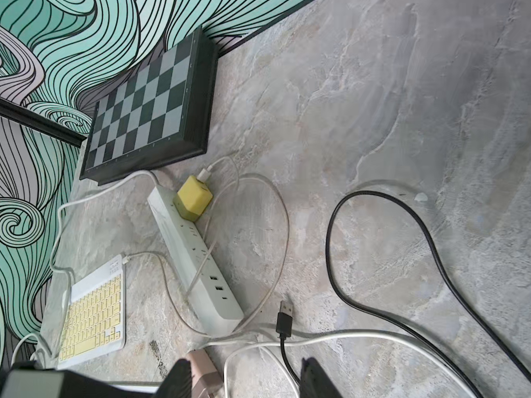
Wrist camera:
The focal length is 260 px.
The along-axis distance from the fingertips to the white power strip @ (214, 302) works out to 14.1 centimeters.
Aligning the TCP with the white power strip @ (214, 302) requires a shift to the left.
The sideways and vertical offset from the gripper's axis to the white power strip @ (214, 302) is 2.8 centimeters to the left and 9.8 centimeters down.
